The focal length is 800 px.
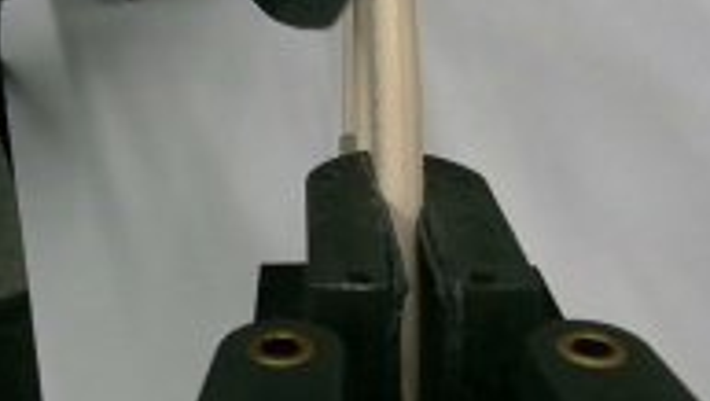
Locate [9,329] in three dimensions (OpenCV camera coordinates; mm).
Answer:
(-168, 62, 381)

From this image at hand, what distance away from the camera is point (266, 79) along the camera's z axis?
32.7cm

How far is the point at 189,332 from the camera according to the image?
259 millimetres

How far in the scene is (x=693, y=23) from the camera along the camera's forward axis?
298 mm

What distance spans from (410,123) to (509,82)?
206 millimetres

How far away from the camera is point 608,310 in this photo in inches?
9.28

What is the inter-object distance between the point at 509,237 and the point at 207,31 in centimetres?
28.9

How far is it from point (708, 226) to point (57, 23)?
11.84 inches

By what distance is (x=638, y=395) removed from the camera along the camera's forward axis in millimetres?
68

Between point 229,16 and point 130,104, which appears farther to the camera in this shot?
point 229,16

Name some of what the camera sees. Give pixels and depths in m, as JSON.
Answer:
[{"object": "cream strip", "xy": [391, 45], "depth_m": 0.104}]

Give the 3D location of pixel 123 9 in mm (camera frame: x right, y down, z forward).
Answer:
(-112, -92, 377)

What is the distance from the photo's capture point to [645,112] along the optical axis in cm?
27.7

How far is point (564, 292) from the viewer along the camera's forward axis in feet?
0.793

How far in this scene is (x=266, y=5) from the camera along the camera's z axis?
5.94 inches

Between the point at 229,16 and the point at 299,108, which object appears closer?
the point at 299,108

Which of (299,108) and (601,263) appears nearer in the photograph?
(601,263)

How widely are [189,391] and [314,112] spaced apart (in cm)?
11.8
